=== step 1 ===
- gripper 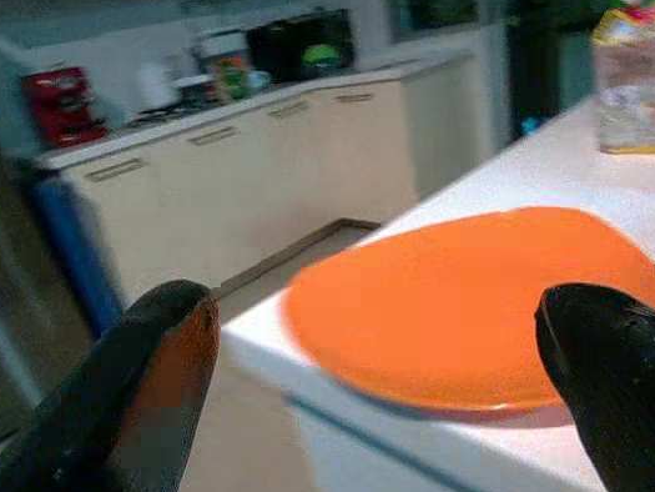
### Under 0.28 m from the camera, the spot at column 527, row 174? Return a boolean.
false

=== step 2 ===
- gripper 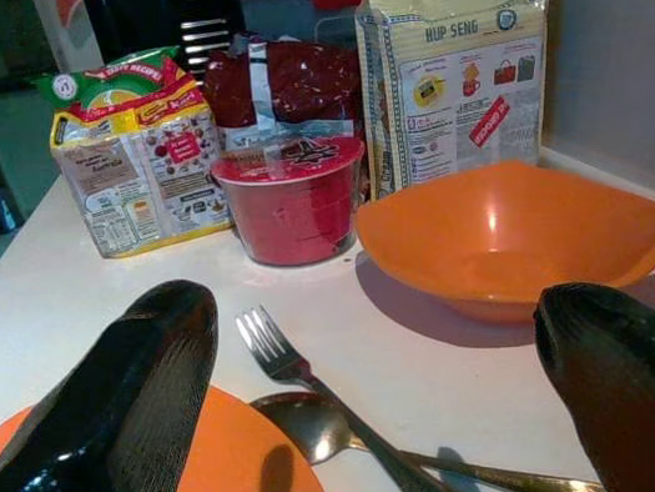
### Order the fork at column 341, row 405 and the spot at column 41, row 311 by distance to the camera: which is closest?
It's the fork at column 341, row 405.

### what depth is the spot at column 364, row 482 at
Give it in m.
Depth: 0.236 m.

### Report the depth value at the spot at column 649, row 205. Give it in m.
About 0.318 m from the camera.

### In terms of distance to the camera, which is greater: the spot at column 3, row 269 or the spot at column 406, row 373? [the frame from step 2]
My answer is the spot at column 3, row 269.

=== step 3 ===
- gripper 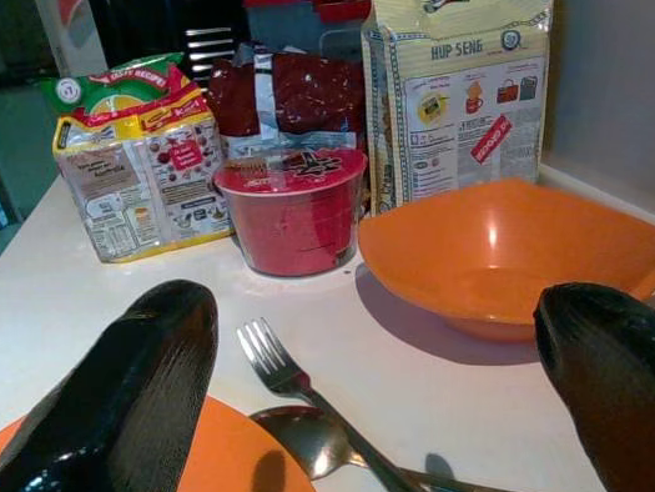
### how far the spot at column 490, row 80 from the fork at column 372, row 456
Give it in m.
Best guess: 0.315 m.

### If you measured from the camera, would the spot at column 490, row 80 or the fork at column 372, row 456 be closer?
Going with the fork at column 372, row 456.

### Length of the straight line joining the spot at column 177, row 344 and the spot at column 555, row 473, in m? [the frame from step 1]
Just about 0.180 m.

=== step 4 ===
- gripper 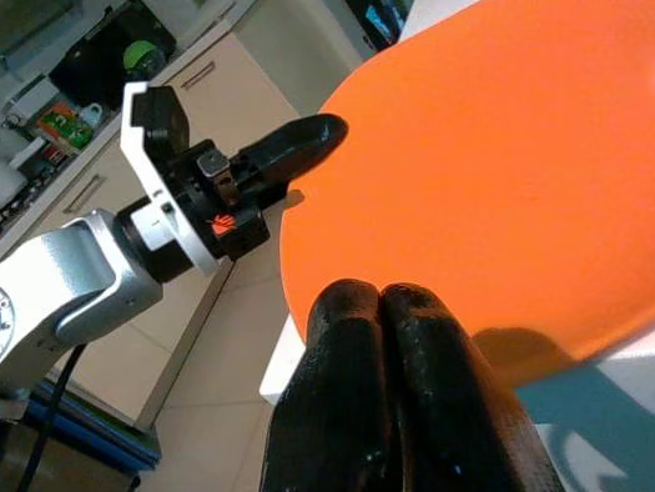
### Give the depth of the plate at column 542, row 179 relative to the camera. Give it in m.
Maybe 0.202 m.

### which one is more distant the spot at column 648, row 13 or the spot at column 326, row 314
Looks like the spot at column 648, row 13.

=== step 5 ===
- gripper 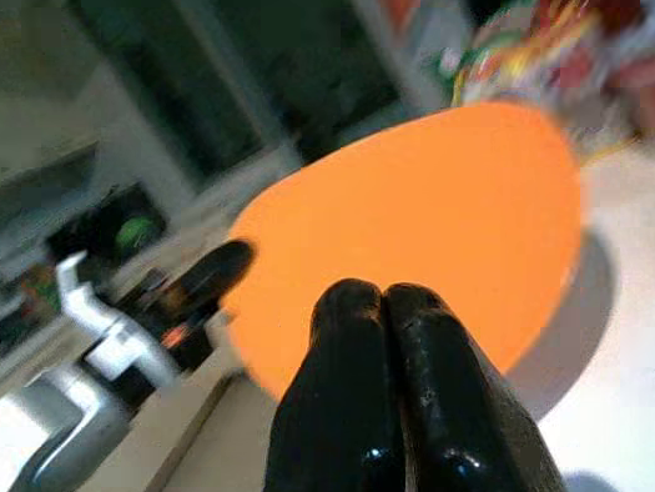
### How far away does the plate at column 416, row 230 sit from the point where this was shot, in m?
Around 0.302 m.

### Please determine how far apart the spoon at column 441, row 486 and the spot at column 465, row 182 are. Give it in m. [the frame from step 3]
Roughly 0.282 m in a straight line.

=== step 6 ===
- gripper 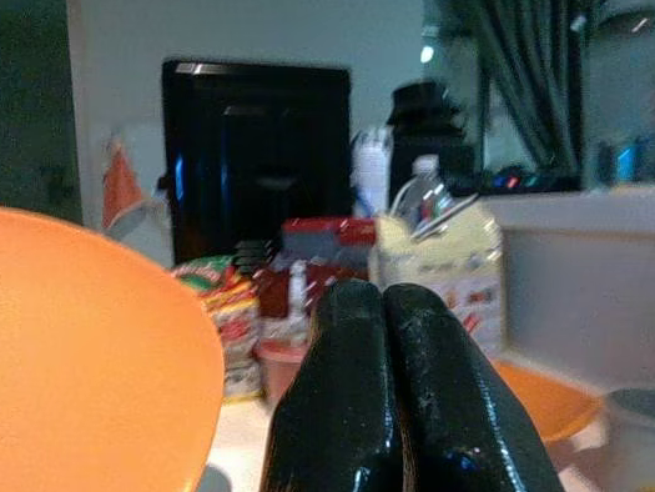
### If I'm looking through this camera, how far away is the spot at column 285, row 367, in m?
Roughly 0.522 m from the viewpoint.

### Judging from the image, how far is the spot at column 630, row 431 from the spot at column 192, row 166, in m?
~0.626 m

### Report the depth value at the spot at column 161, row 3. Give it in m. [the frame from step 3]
Its depth is about 0.550 m.

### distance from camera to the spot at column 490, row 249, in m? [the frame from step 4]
Roughly 0.190 m.

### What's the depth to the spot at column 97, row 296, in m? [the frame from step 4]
Close to 0.254 m.

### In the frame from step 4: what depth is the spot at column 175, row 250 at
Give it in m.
It's 0.271 m away.

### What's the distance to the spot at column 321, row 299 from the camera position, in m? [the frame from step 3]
Looks like 0.402 m.

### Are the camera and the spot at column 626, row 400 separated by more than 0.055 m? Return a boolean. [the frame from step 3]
true

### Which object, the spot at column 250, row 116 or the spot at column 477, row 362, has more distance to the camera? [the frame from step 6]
The spot at column 250, row 116 lies farther out.

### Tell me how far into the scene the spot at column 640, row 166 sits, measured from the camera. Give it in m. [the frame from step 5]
That's 0.449 m.

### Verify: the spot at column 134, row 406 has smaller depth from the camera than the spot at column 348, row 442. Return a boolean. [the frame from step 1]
true

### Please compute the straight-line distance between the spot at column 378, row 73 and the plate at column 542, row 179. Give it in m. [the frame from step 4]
Straight line: 0.128 m.

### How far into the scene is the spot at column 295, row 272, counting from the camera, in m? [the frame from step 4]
Roughly 0.244 m.

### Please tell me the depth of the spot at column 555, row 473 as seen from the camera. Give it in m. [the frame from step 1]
I'd estimate 0.194 m.

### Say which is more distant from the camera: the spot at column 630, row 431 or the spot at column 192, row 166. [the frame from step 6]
Probably the spot at column 192, row 166.

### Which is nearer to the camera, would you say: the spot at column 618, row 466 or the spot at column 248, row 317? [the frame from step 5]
That's the spot at column 618, row 466.

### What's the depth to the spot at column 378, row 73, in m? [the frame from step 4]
0.291 m from the camera.

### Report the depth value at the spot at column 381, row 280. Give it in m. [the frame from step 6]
0.603 m.

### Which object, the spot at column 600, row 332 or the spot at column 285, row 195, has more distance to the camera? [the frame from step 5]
I think the spot at column 285, row 195.

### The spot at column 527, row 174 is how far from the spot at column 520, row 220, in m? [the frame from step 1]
Straight line: 0.171 m.

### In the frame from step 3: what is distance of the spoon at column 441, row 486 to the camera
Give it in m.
0.238 m from the camera.

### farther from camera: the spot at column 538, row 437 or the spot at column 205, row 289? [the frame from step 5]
The spot at column 205, row 289 is further away.

